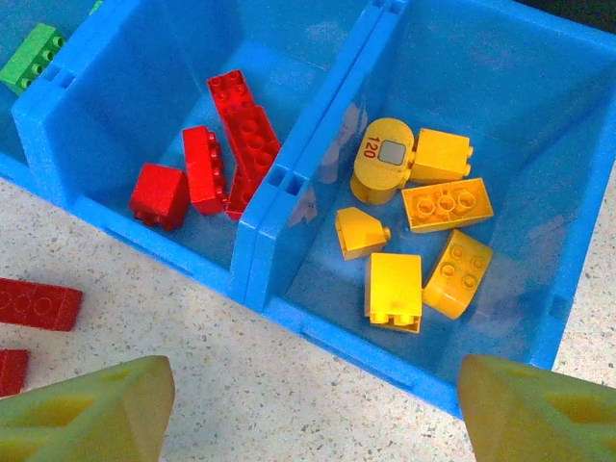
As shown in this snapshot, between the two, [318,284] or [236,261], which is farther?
[318,284]

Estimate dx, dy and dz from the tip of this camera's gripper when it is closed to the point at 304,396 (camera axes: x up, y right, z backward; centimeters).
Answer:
(-8.2, -0.5, -18.0)

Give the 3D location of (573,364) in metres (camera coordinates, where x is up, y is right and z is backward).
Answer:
(-0.095, 0.194, -0.275)

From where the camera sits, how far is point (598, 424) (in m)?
0.061

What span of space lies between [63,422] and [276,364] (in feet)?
0.711

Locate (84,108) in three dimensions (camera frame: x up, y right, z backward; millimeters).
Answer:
(80, -142, -235)

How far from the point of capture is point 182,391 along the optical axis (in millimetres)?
275

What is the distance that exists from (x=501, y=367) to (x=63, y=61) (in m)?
0.273

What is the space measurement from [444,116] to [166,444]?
33.9 centimetres

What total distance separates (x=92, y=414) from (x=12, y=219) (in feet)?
1.097

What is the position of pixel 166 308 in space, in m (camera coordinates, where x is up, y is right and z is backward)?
(-0.057, -0.112, -0.293)

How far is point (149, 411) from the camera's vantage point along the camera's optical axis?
0.082 metres

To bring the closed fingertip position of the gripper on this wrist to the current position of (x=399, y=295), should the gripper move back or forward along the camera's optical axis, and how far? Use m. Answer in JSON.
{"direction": "forward", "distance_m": 0.142}

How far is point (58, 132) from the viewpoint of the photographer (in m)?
0.225

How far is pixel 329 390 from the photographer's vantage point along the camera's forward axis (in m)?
0.273

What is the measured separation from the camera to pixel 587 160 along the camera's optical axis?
20.2 cm

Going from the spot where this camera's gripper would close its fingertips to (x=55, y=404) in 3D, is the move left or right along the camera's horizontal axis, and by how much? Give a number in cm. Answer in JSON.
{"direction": "left", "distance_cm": 5.0}

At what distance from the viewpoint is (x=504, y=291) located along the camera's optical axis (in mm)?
229

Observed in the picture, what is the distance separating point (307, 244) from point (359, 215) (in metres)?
0.044

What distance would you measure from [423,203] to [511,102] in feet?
0.323

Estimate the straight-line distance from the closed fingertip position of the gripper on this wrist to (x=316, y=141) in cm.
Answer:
14.2

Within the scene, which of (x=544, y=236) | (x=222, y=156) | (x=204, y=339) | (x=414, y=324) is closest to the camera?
(x=544, y=236)

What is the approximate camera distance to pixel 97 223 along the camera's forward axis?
0.257 m

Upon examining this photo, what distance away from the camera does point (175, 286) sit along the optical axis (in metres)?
0.297

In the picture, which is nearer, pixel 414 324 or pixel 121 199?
pixel 414 324

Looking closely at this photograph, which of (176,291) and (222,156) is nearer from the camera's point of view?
(176,291)

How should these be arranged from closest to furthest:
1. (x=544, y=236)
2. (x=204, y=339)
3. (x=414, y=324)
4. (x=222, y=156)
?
(x=544, y=236) → (x=414, y=324) → (x=204, y=339) → (x=222, y=156)
